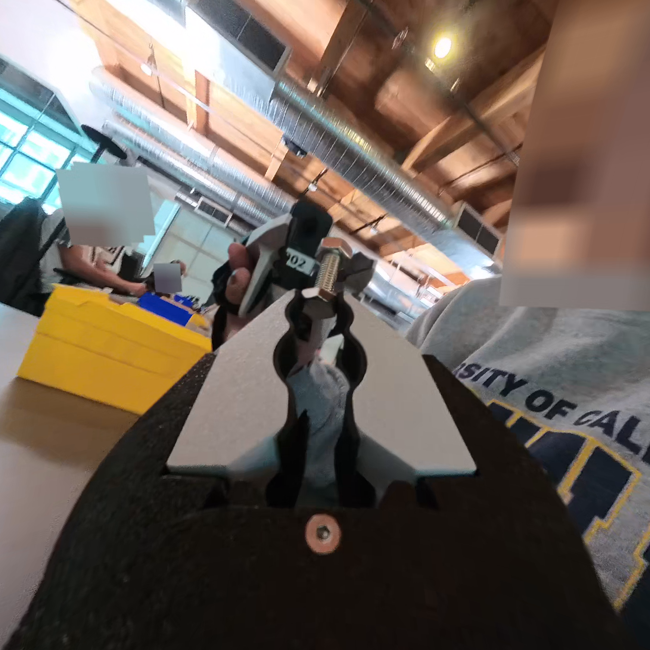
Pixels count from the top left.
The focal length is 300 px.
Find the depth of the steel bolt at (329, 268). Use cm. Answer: 14 cm.
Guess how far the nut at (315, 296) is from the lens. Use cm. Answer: 13 cm.
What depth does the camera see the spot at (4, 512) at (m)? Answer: 0.16 m.
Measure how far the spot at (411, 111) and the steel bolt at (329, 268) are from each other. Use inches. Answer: 144 in.
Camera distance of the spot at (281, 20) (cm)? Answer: 270 cm.
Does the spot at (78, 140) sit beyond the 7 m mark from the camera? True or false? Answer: False.
